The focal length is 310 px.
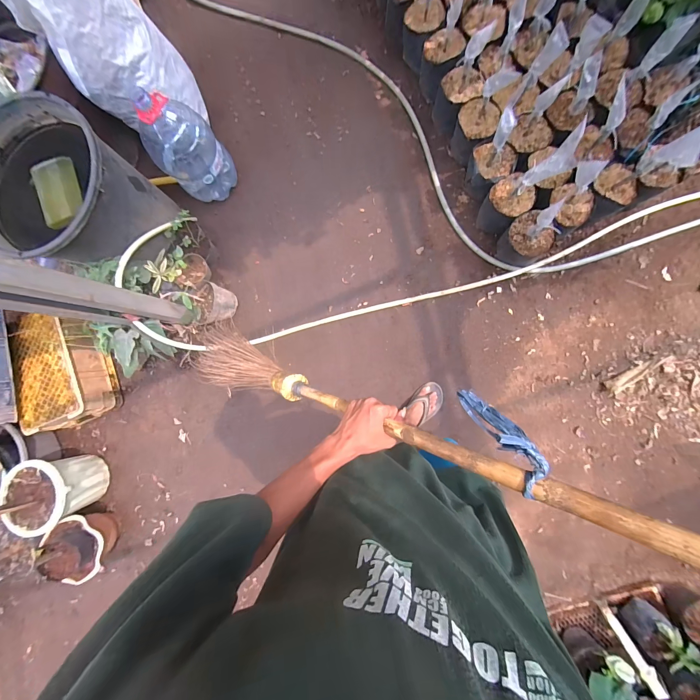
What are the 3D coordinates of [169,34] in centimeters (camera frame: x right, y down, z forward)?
(-79.5, -139.3, 136.5)

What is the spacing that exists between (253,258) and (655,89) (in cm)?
156.9

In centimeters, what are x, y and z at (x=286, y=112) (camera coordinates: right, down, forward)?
(-27.4, -102.5, 133.3)

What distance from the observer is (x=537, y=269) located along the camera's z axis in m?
1.193

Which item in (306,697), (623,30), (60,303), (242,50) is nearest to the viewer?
(306,697)

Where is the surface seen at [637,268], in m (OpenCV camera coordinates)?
(1.098, -0.311, 1.180)

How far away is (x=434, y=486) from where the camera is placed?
0.453 metres

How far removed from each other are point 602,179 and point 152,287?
167.0cm

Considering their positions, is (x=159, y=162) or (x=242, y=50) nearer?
(x=159, y=162)

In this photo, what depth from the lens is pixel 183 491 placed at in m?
1.318

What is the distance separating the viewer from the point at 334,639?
0.173 m

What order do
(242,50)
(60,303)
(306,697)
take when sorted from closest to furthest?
(306,697) < (60,303) < (242,50)

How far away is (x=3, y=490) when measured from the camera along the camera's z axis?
1147 mm

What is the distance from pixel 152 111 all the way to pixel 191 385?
0.975 metres

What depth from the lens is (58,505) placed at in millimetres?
1126

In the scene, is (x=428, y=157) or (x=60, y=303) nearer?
(x=60, y=303)

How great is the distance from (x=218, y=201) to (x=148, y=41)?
506mm

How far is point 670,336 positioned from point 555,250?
0.524m

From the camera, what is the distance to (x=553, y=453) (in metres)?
1.190

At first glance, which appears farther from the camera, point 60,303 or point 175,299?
point 175,299

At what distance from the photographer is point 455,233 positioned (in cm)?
123.8

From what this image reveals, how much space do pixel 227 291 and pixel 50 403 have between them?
82.6cm

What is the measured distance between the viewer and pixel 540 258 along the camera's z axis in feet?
3.795
